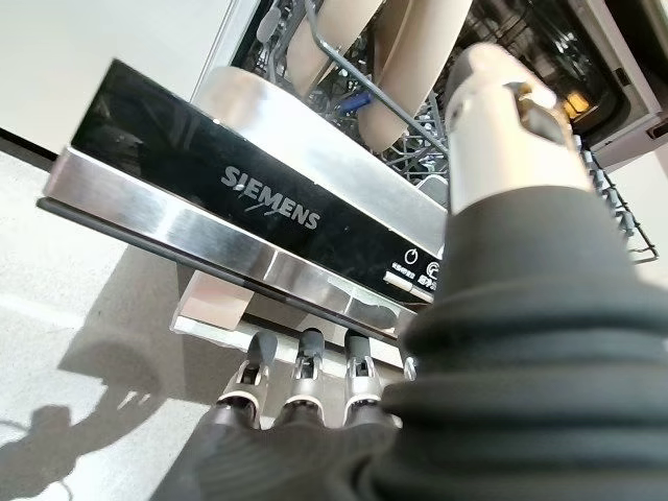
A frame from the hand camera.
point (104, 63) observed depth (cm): 43
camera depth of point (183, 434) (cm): 55
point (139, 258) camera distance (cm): 61
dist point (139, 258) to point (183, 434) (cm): 33
